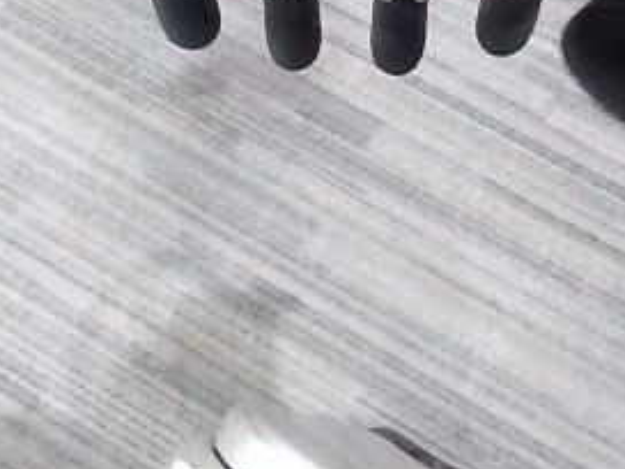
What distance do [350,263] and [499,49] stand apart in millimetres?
361

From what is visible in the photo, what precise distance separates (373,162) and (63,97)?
0.848 ft

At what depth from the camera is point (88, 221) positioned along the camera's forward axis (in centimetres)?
55.7

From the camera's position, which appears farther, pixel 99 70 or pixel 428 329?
pixel 99 70

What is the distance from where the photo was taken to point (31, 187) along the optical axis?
567mm

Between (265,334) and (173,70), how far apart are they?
0.235 meters

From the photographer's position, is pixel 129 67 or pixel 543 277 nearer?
pixel 543 277

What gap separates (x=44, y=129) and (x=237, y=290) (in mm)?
207

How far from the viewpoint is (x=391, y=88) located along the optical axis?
58.2 centimetres

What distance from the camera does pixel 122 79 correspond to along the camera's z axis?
59.0 centimetres

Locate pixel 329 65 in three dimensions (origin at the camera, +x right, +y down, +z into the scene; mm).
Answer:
(15, -143, 588)

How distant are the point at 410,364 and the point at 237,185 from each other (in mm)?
194

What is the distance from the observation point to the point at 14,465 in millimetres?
506

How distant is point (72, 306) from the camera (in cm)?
53.8

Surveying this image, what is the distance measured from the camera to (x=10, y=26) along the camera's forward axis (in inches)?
23.95

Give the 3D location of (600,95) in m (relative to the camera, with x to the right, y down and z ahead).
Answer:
(0.030, -0.015, 0.071)

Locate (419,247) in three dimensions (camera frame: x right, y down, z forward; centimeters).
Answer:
(8.4, 1.0, 54.0)

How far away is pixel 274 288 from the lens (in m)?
0.535

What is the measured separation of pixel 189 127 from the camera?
0.576 meters

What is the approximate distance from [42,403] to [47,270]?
9.8cm
